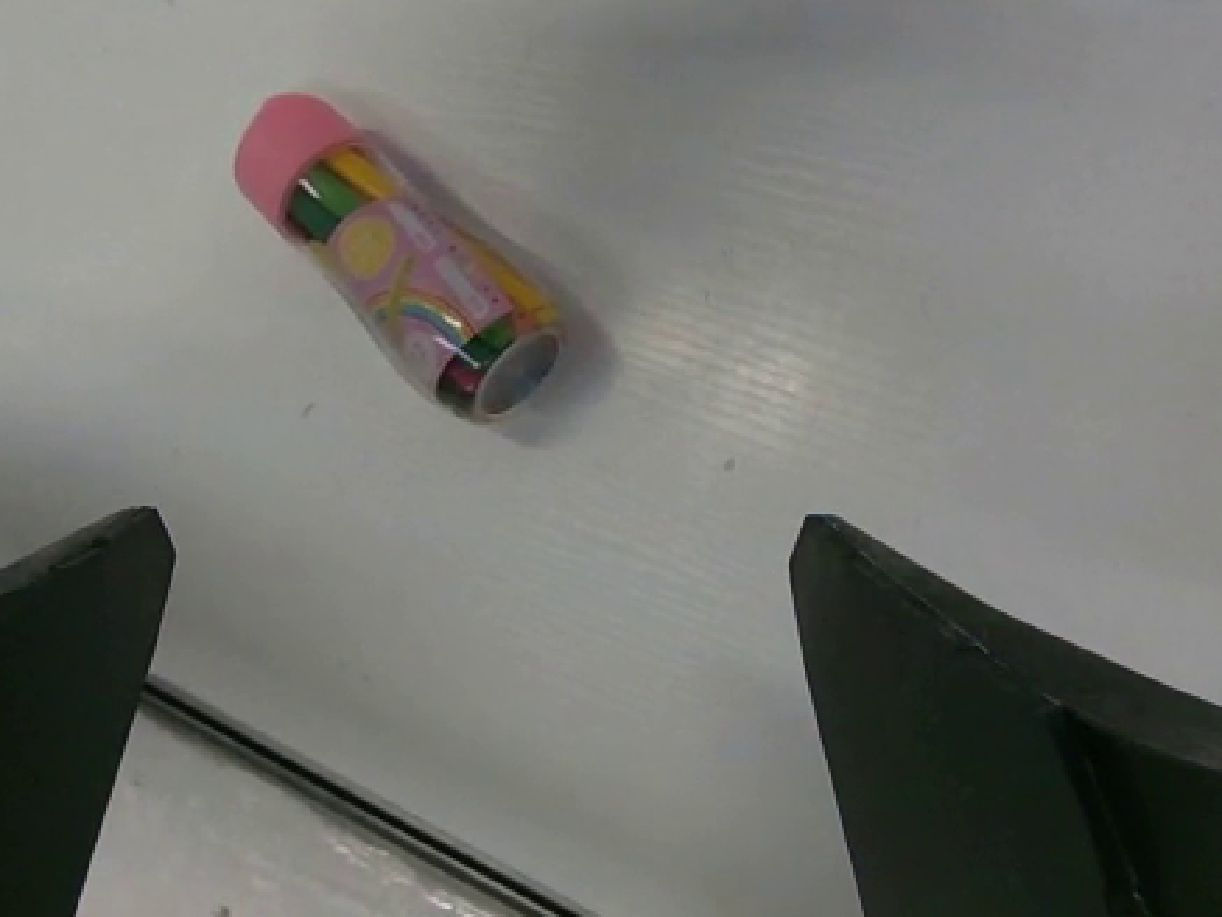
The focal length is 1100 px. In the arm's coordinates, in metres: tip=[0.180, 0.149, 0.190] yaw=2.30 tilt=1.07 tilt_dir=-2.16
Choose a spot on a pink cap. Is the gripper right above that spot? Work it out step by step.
Pink cap: pixel (297, 127)
Going straight down, the gripper lands at: (768, 545)
Error right in the image ≈ -0.139 m
Error up in the image ≈ 0.134 m
Image right, in the arm's axes = (cos(yaw), sin(yaw)) = (cos(2.30), sin(2.30)) = (-0.666, 0.746)
Image up, in the arm's axes = (-sin(yaw), cos(yaw)) = (-0.746, -0.666)
Move = error right × image right + error up × image up = -0.139 × (-0.666, 0.746) + 0.134 × (-0.746, -0.666) = (-0.007, -0.193) m
Target = tip + move = (0.180, 0.149) + (-0.007, -0.193) = (0.173, -0.044) m
Distance to move = √((-0.007)² + (-0.193)²) = 0.193 m
Lined up (within 0.02 m)? 0.193 ≥ 0.02, so no
